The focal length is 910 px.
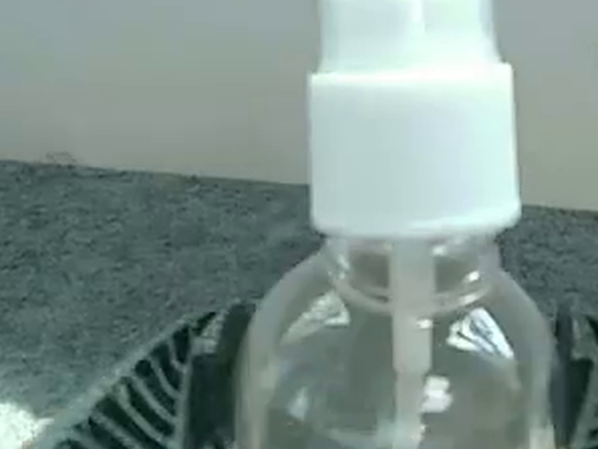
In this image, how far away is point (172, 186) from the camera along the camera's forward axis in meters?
0.337

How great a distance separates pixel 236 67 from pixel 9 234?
9.5cm

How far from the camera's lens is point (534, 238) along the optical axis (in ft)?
0.980

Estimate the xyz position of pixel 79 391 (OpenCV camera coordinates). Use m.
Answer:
(-0.059, 0.045, 0.255)

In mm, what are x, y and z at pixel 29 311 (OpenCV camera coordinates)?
(-81, 26, 285)

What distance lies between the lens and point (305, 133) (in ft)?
1.059

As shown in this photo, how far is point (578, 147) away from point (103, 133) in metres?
0.173

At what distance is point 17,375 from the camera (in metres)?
0.263

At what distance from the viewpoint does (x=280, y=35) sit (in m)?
0.303

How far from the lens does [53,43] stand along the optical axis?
326mm

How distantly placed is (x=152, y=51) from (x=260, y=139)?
49 mm

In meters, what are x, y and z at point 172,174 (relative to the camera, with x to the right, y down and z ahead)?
(-0.047, -0.019, 0.344)

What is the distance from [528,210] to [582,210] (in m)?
0.019

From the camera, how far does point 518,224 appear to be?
30.6 centimetres

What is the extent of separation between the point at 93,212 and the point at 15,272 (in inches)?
1.45

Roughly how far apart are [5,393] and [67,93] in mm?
123

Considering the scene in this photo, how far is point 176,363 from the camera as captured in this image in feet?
0.374

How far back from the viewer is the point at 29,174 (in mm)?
349
